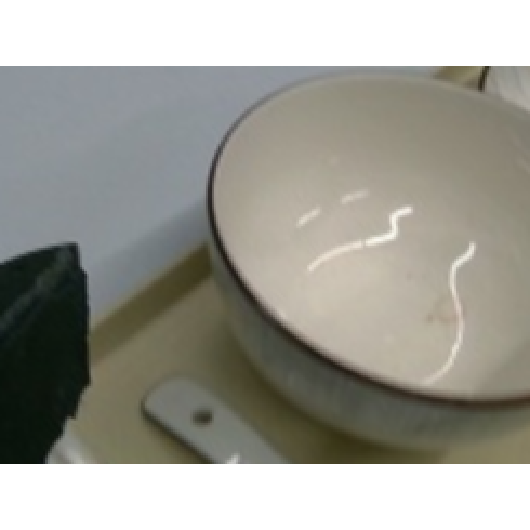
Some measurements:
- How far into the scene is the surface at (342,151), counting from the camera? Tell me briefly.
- Close to 21.8 centimeters.
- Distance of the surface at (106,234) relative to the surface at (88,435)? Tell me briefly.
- Close to 7.9 centimeters.
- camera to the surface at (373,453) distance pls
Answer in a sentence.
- It's about 19.8 centimeters away.
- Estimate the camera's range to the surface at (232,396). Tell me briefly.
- Around 20.6 centimeters.
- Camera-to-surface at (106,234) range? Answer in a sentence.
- It's roughly 24.4 centimeters from the lens.
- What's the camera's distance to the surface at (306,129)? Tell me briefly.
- Roughly 21.2 centimeters.
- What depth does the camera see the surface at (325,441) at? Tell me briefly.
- Looks like 19.9 centimeters.
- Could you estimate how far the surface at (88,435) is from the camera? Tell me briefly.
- 19.4 centimeters.
